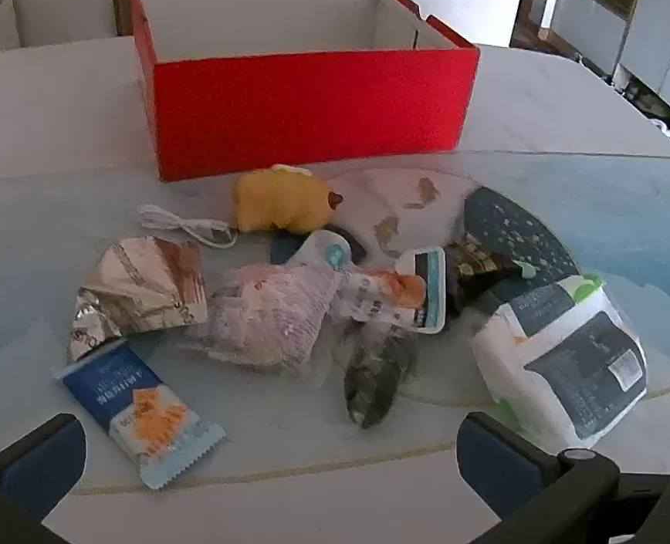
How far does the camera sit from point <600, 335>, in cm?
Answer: The depth is 33.9 centimetres.
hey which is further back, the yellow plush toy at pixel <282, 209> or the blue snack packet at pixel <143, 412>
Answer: The yellow plush toy, it's more distant.
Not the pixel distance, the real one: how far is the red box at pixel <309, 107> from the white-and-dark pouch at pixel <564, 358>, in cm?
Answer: About 27.5 centimetres.
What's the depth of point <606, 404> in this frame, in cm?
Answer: Maybe 29.7 centimetres.
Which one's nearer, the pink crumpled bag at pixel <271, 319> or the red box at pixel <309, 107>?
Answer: I'd say the pink crumpled bag.
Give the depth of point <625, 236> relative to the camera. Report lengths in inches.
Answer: About 19.3 inches.
